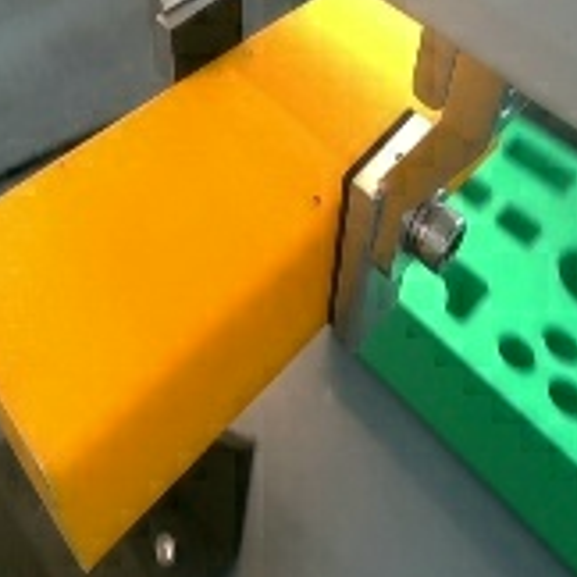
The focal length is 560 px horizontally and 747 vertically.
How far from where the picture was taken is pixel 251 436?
32.1 centimetres

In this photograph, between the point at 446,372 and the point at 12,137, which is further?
the point at 12,137

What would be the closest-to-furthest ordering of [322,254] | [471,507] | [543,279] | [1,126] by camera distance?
[322,254] → [471,507] → [543,279] → [1,126]

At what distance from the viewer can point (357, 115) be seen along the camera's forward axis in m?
0.127

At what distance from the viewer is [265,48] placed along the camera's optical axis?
140 millimetres

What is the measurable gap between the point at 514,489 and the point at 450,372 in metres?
0.061

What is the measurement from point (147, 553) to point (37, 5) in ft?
1.140

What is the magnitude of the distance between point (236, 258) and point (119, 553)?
0.201 meters

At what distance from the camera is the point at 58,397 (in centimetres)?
8.5

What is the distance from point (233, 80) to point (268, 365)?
0.051 m

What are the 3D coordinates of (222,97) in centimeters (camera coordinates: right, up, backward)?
(-1.5, 3.2, -12.8)

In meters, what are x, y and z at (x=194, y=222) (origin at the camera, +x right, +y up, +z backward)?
(-0.018, 0.009, -0.107)

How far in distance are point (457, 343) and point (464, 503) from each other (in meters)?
0.069

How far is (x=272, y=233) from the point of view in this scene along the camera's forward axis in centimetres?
10.7

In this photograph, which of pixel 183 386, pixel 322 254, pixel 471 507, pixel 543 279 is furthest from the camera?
pixel 543 279

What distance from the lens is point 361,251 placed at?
114 millimetres

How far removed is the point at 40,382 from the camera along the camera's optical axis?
86 millimetres

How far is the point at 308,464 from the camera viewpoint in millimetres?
316

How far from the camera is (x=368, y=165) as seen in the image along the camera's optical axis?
0.111 meters

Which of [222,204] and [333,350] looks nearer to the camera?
[222,204]

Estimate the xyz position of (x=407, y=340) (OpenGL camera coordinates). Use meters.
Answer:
(0.071, -0.024, -0.336)

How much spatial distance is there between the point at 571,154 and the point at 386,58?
38.6 centimetres
